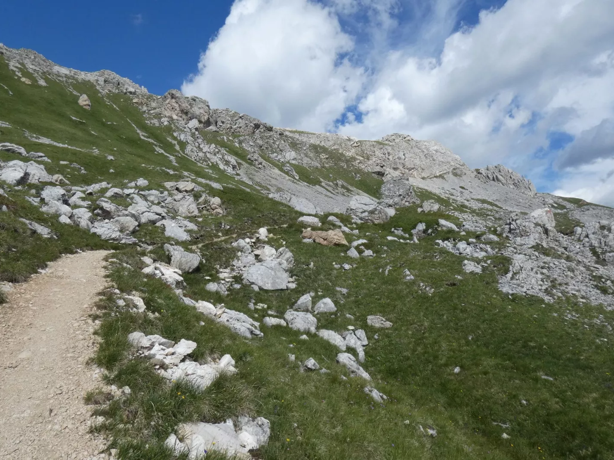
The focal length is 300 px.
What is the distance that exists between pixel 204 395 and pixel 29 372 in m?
5.03

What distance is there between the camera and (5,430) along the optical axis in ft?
20.4

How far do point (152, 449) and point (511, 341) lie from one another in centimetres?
2260

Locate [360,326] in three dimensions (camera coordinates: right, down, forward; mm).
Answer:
(4020, 7328, 23107)

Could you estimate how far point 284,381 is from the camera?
11433 millimetres

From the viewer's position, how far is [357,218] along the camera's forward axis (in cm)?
5280

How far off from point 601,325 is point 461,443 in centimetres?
1737

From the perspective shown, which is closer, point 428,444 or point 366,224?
point 428,444

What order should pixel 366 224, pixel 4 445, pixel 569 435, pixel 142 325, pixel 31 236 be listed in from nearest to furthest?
pixel 4 445 < pixel 142 325 < pixel 569 435 < pixel 31 236 < pixel 366 224

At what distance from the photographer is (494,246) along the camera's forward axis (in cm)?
3523

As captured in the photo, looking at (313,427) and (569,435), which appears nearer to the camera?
(313,427)

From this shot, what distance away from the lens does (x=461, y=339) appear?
841 inches

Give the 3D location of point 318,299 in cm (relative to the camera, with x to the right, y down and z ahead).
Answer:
(92, 597, 2567)

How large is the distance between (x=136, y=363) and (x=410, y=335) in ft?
61.2

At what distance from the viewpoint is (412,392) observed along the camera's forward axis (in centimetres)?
1742

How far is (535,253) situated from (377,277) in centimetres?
1708

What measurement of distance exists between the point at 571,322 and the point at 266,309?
2229 centimetres

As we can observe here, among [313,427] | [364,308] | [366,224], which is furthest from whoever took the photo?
[366,224]

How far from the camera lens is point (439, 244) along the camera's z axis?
1548 inches

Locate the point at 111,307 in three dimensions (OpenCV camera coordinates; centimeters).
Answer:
(-798, 317, 1185)

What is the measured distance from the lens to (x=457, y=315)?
77.5 ft

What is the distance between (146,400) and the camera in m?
7.33
